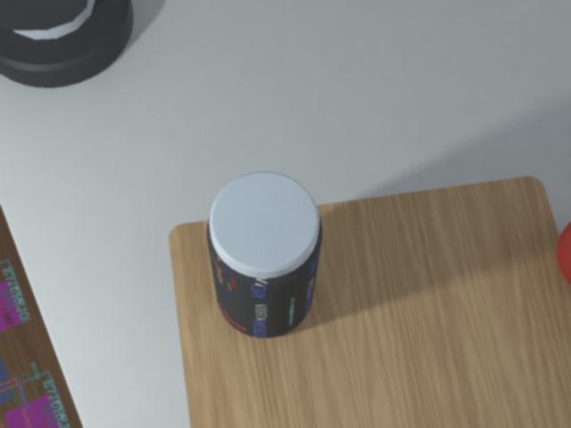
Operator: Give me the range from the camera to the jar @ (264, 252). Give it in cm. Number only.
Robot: 55.9
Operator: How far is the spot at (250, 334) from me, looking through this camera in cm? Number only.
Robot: 68.3
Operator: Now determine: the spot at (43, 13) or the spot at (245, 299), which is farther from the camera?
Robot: spot at (43, 13)
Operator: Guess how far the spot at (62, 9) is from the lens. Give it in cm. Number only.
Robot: 69.3
